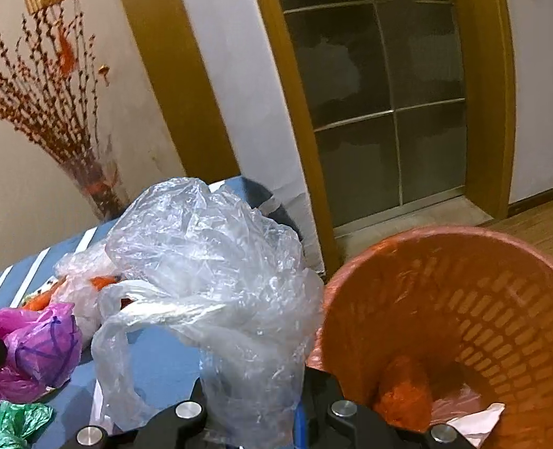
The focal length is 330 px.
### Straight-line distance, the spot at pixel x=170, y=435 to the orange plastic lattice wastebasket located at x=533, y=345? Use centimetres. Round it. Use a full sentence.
The spot at pixel x=170, y=435 and the orange plastic lattice wastebasket located at x=533, y=345 are 39 centimetres apart.

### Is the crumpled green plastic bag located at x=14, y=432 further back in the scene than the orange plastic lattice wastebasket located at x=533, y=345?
no

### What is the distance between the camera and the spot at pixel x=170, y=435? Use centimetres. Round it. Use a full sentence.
From where the picture was taken, the spot at pixel x=170, y=435 is about 6 centimetres away.

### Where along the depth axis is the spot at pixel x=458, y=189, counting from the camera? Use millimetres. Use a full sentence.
The range from the camera to the spot at pixel x=458, y=189 is 1630 millimetres.

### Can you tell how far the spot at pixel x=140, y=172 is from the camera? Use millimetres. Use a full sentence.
The spot at pixel x=140, y=172 has a depth from the camera of 967 millimetres.

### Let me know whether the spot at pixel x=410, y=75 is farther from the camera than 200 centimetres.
no

